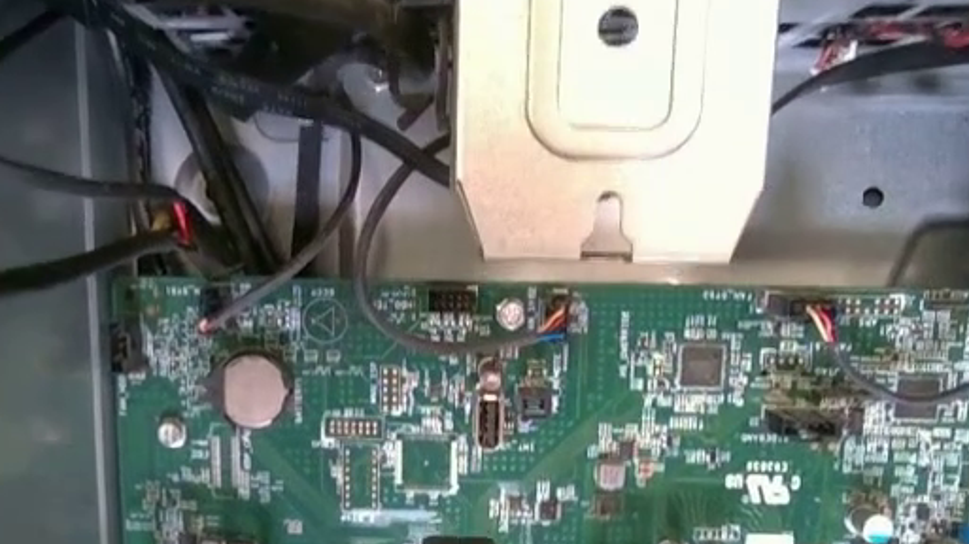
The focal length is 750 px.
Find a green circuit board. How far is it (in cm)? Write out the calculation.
Pixel: (680, 459)
Endpoints: (120, 469), (964, 500)
Span in pixels = sqrt((964 - 120)^2 + (500 - 469)^2) = 845 px
Actual span ≈ 23.5 cm
Distance from the camera = focal length * actual span / span in pixels = 750 * 23.5 / 845 = 20.9 cm
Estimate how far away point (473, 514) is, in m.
0.21
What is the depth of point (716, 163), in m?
0.11
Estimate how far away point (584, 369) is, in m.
0.20
